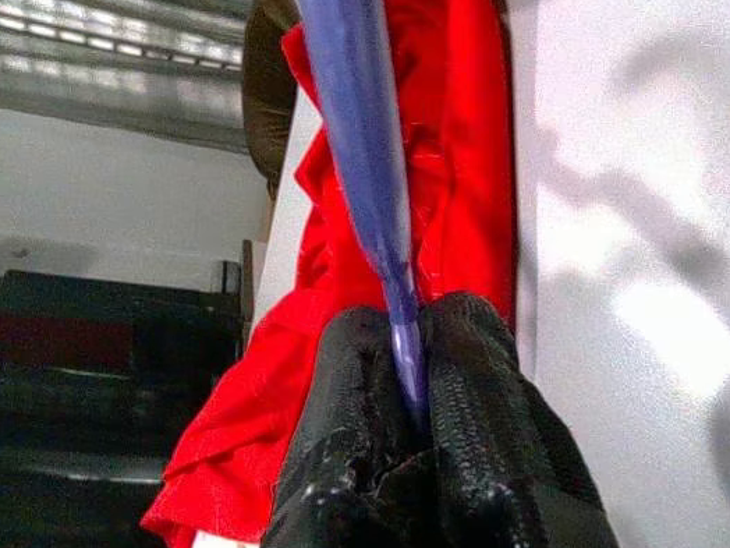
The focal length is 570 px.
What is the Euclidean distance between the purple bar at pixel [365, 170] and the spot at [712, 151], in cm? 10.0
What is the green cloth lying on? The cloth is red, not green; it lies on a white surface.
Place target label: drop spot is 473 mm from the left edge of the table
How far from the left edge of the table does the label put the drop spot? The label puts the drop spot 473 mm from the left edge of the table.
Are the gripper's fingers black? Yes, they are black.
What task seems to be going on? The gripper seems to be holding or moving a long object over some cloth on a white surface.
